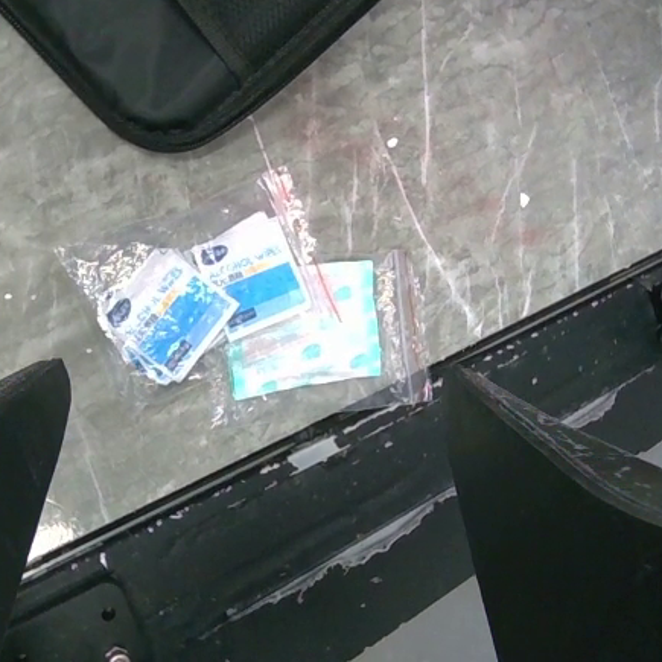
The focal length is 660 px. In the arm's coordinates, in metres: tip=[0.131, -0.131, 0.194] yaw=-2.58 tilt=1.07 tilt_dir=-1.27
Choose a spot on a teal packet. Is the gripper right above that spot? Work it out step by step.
Teal packet: at (314, 331)
Going straight down, the gripper lands at: (102, 377)
Error right in the image ≈ 0.110 m
Error up in the image ≈ 0.026 m
Image right, in the arm's axes = (cos(yaw), sin(yaw)) = (cos(-2.58), sin(-2.58)) = (-0.846, -0.533)
Image up, in the arm's axes = (-sin(yaw), cos(yaw)) = (0.533, -0.846)
Move = error right × image right + error up × image up = 0.110 × (-0.846, -0.533) + 0.026 × (0.533, -0.846) = (-0.079, -0.081) m
Target = tip + move = (0.131, -0.131) + (-0.079, -0.081) = (0.052, -0.212) m
Length of the move = √((-0.079)² + (-0.081)²) = 0.113 m
Lined up (within 0.02 m)? 0.113 ≥ 0.02, so no
